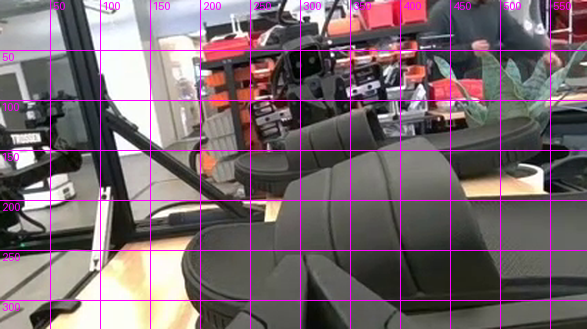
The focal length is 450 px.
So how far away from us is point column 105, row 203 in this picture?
Around 71.7cm.

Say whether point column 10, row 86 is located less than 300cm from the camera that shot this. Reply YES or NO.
NO.

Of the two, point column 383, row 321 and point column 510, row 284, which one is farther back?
Point column 510, row 284.

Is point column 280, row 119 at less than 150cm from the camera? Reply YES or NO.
YES.

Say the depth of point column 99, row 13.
Around 448.6cm.

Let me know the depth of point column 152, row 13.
Around 446.4cm.

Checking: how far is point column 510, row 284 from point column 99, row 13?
Around 503.6cm.

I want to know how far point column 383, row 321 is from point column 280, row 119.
Around 53.7cm.

